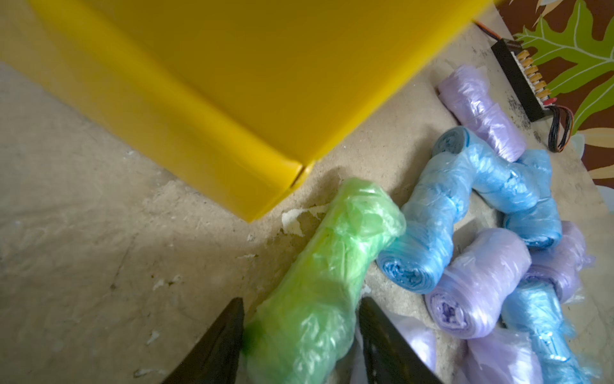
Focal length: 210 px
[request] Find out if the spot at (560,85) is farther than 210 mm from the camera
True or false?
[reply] True.
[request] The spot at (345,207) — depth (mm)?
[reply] About 122 mm.
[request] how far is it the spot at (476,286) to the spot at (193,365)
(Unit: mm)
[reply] About 162 mm.
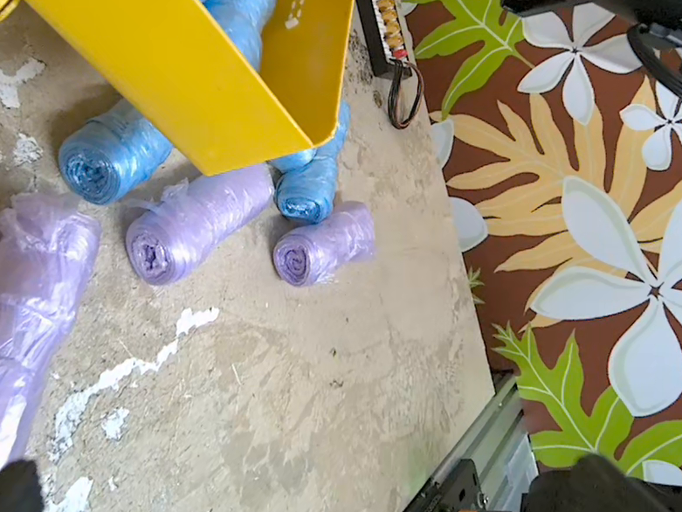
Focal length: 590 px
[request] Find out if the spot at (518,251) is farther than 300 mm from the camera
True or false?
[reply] True.
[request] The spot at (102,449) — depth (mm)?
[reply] About 282 mm.
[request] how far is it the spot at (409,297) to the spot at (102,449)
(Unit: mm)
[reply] About 354 mm.
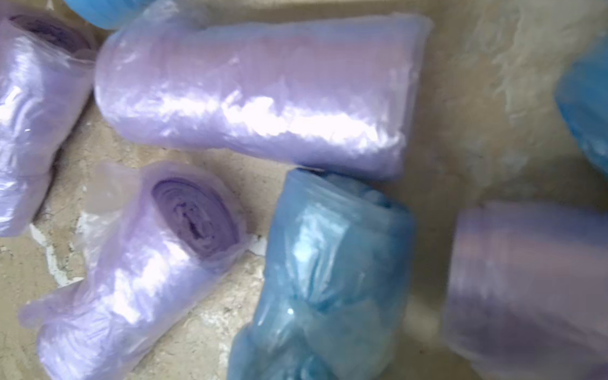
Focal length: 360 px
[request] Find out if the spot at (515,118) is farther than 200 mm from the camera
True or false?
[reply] False.
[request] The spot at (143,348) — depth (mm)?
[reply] About 138 mm.
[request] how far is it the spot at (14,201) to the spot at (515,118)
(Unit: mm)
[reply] About 209 mm.
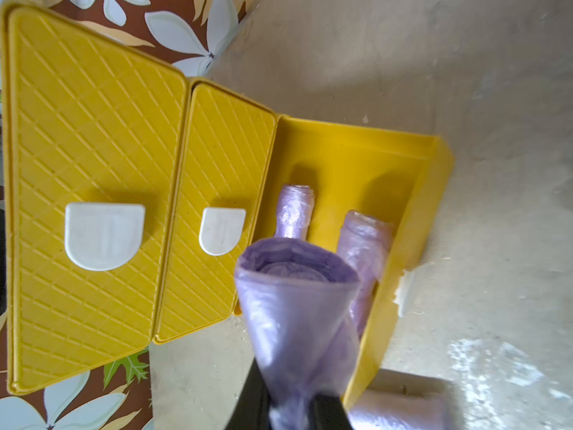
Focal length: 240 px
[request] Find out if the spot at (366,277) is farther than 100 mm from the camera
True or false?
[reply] True.
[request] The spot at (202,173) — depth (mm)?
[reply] About 171 mm.
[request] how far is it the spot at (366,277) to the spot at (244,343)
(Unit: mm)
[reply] About 248 mm.
